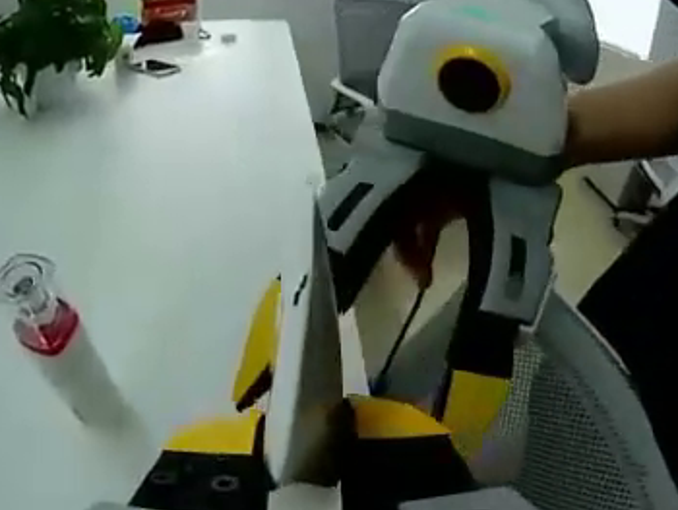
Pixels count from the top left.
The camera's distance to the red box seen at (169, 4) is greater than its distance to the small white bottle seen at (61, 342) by 103.5 cm.
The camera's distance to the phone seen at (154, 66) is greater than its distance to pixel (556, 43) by 83.6 cm.
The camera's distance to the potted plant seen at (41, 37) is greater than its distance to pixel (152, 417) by 27.7 cm.
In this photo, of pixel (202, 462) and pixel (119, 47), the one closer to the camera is pixel (202, 462).
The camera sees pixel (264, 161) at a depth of 62.6 cm.
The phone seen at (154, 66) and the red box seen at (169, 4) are 51.7 cm apart.
